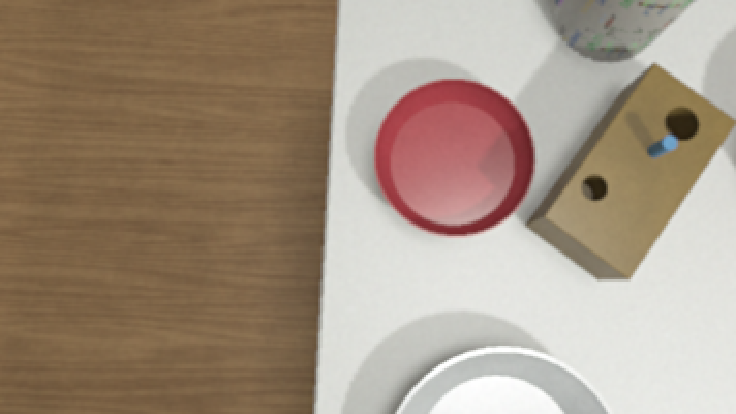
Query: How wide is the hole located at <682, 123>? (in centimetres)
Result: 2.0 centimetres
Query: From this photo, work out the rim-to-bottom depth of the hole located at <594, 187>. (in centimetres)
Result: 3.0 centimetres
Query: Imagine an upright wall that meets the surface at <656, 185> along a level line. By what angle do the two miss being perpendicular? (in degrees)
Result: 0 deg
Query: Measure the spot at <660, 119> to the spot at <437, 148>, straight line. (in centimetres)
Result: 13.3 centimetres
